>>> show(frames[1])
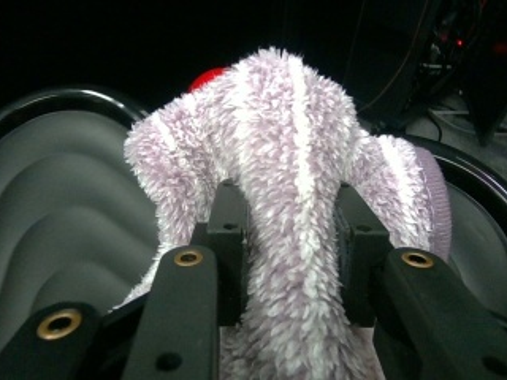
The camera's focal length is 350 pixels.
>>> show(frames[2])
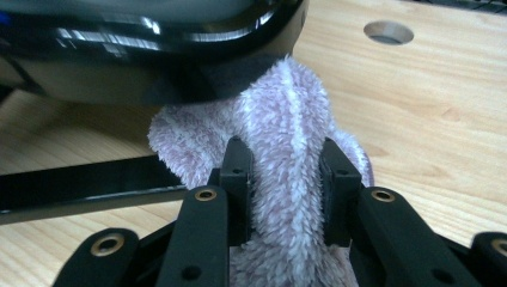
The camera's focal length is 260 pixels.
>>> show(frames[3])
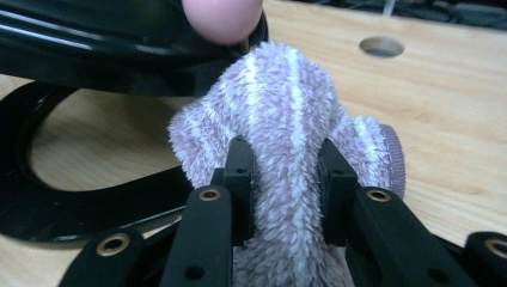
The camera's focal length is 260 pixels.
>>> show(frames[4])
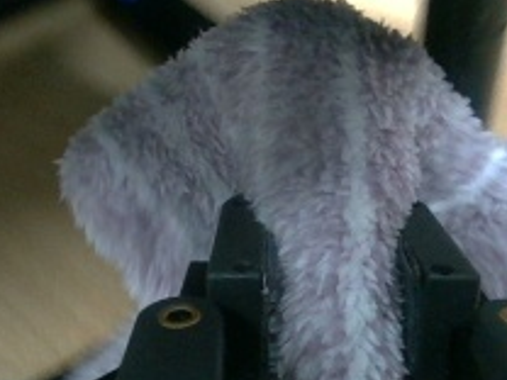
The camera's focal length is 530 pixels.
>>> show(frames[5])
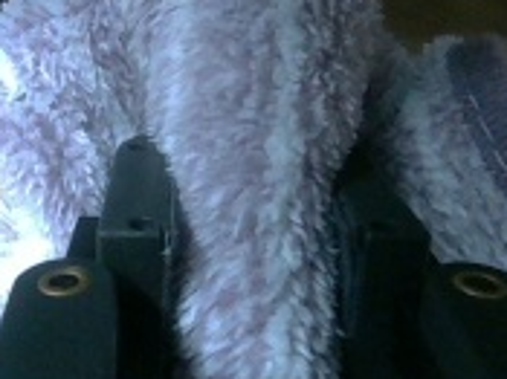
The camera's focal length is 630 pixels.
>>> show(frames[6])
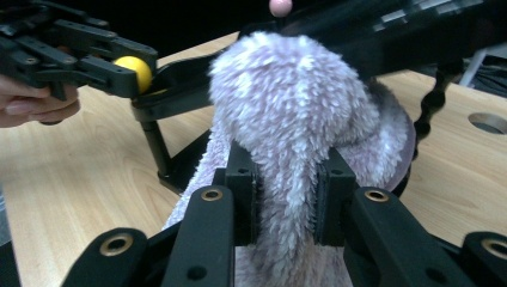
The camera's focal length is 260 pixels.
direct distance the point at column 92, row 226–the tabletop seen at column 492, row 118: 20.3 inches
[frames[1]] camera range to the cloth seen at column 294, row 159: 3.8 inches
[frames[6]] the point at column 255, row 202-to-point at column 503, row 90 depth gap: 55.0 inches
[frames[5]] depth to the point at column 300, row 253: 3.3 inches
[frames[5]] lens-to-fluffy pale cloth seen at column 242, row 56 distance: 3.7 inches
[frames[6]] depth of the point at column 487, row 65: 65.9 inches
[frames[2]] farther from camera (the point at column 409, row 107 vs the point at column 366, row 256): The point at column 409, row 107
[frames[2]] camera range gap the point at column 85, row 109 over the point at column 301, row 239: 5.4 inches
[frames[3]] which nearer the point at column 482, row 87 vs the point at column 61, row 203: The point at column 61, row 203
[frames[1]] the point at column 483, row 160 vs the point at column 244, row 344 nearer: The point at column 244, row 344
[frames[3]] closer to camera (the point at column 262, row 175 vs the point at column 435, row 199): The point at column 262, row 175
